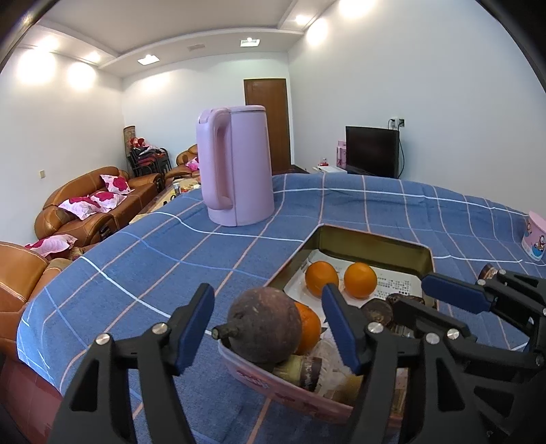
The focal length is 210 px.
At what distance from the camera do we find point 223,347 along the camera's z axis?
11.7cm

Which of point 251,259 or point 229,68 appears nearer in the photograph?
point 251,259

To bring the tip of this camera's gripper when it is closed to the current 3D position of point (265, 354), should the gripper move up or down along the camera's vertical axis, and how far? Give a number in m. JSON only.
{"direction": "down", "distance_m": 0.032}

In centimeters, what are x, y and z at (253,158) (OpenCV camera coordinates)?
(-2.3, -12.7, 34.1)

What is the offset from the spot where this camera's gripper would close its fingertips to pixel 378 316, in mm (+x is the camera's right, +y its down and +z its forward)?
(95, 35, 19)

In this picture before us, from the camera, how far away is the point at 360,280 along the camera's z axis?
0.191m

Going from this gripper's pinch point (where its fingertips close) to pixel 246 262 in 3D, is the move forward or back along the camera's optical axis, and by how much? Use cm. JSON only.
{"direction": "forward", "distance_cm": 13.9}

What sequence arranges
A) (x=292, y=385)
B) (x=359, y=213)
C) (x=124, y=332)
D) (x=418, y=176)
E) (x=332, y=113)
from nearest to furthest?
(x=292, y=385), (x=124, y=332), (x=359, y=213), (x=418, y=176), (x=332, y=113)

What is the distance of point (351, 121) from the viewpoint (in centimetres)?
198.6

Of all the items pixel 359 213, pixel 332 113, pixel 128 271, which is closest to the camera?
pixel 128 271

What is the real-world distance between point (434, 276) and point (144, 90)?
489.0 cm

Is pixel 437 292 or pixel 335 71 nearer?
pixel 437 292

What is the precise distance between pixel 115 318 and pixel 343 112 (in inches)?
106.04

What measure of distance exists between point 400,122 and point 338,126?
112.8 cm

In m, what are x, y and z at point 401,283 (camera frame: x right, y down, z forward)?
(0.160, 0.059, 0.207)

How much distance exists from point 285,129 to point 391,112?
2.943 metres

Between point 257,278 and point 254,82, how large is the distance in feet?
14.502

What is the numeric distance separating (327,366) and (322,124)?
3181 millimetres

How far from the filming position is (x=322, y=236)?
0.266 meters

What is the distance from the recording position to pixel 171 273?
0.841ft

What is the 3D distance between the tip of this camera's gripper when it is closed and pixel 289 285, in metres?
0.091

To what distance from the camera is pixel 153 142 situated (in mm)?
3507

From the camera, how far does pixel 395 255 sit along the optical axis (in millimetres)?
221

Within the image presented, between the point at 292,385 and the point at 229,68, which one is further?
the point at 229,68

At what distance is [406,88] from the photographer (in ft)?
3.482

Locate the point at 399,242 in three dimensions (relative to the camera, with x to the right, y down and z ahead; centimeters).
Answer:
(15.6, 1.0, 21.0)

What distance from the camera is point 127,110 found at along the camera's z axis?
3.061 metres
